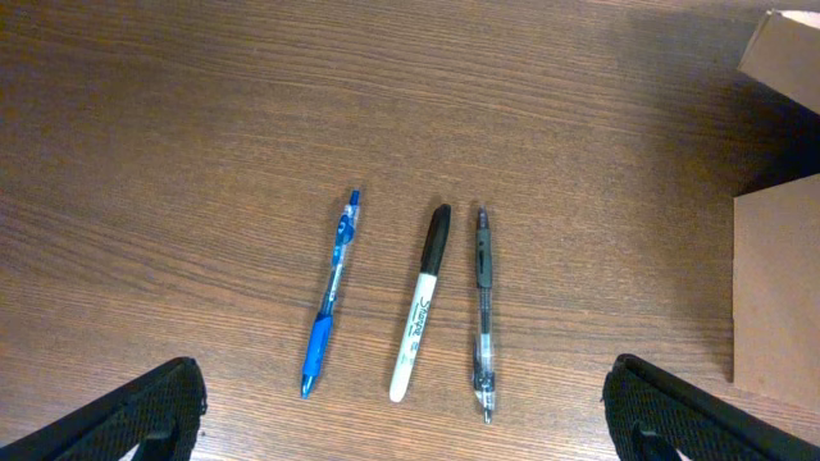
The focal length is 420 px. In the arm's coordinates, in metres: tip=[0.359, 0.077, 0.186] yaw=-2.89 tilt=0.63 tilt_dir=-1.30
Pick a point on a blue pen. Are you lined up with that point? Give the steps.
Blue pen: pixel (323, 325)
Where the gripper would land if lowered straight down: (413, 328)
Gap right in the picture ~ -0.060 m
Gap up in the picture ~ 0.001 m
Picture right, in the arm's axes = (cos(yaw), sin(yaw)) = (cos(-2.89), sin(-2.89)) = (-0.969, -0.249)
Picture up, in the arm's axes = (-sin(yaw), cos(yaw)) = (0.249, -0.969)
Move = gap right * picture right + gap up * picture up = -0.060 * (-0.969, -0.249) + 0.001 * (0.249, -0.969) = (0.058, 0.014) m
Goal = tip + move = (0.359, 0.077) + (0.058, 0.014) = (0.417, 0.091) m
Length of the move = sqrt(0.058**2 + 0.014**2) = 0.060 m
Lined up (within 0.02 m)? 0.060 >= 0.02, so no
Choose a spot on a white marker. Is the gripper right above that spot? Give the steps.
White marker: pixel (440, 224)
Where the gripper would land if lowered straight down: (413, 328)
Gap right in the picture ~ 0.017 m
Gap up in the picture ~ 0.071 m
Picture right, in the arm's axes = (cos(yaw), sin(yaw)) = (cos(-2.89), sin(-2.89)) = (-0.969, -0.249)
Picture up, in the arm's axes = (-sin(yaw), cos(yaw)) = (0.249, -0.969)
Move = gap right * picture right + gap up * picture up = 0.017 * (-0.969, -0.249) + 0.071 * (0.249, -0.969) = (0.001, -0.073) m
Goal = tip + move = (0.359, 0.077) + (0.001, -0.073) = (0.360, 0.004) m
Length of the move = sqrt(0.001**2 + (-0.073)**2) = 0.073 m
Lined up (within 0.02 m)? 0.073 >= 0.02, so no
